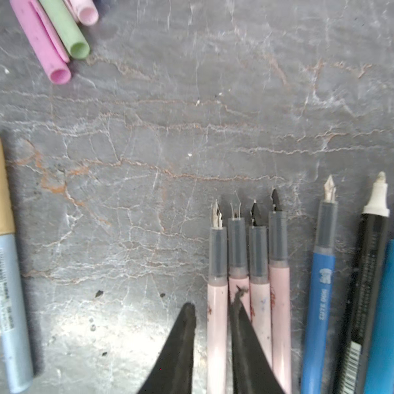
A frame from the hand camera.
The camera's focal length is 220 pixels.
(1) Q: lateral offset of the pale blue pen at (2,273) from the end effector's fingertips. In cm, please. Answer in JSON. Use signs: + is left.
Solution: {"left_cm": 11.6}
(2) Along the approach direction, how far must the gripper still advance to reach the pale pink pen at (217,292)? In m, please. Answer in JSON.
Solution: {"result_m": 0.026}
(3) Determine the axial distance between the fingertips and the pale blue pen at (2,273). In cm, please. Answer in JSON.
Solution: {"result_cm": 2.8}
